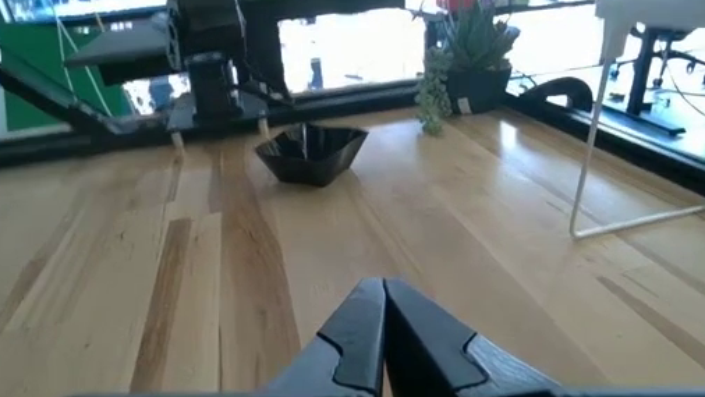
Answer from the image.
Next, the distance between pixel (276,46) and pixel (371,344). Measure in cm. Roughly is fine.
The distance is about 102 cm.
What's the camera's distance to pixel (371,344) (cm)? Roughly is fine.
Around 7 cm.
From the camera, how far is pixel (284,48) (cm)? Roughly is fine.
108 cm.
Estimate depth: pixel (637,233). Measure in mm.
Roughly 314 mm from the viewpoint.
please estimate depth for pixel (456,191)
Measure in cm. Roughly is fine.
It's 40 cm away.
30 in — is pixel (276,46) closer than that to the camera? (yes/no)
No.
